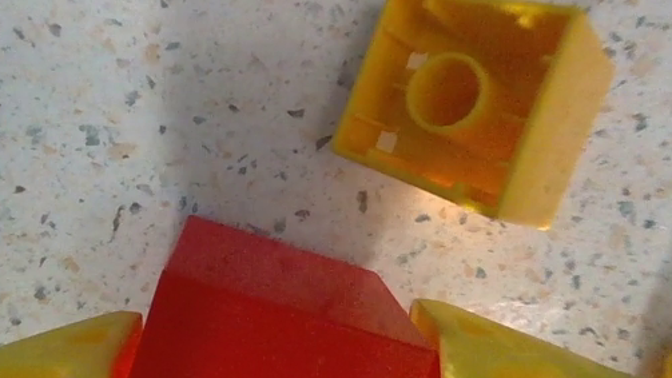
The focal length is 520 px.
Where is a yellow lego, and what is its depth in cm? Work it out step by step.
Pixel: (474, 100)
Edge pixels: (369, 49), (589, 133)
Size in pixels = sqrt((589 - 369)^2 + (133 - 49)^2) = 235 px
True size ≈ 3.9 cm
Distance = focal length * true size / size in pixels = 520 * 3.9 / 235 = 8.6 cm
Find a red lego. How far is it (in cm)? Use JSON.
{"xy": [279, 357], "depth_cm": 7.2}
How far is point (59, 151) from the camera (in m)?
0.099
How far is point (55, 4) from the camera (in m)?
0.096
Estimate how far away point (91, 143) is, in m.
0.099
